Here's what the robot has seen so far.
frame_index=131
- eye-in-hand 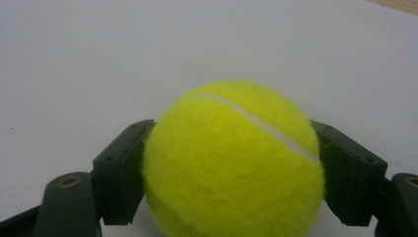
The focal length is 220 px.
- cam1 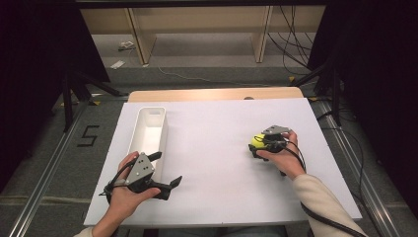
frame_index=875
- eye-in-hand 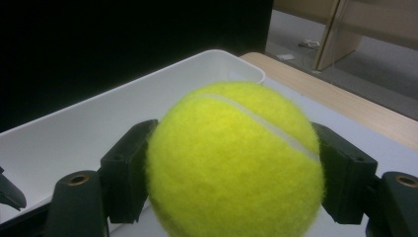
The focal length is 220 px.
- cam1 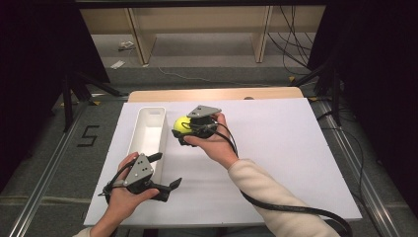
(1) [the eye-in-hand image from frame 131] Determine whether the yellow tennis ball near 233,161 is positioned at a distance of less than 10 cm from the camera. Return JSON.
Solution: {"result": true}
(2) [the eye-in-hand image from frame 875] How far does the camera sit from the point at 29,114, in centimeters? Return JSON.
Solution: {"result_cm": 100.5}
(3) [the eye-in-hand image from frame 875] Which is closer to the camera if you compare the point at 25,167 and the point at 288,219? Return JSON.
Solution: {"result": "point at 288,219"}
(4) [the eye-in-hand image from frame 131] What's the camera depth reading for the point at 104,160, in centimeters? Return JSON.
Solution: {"result_cm": 6.4}
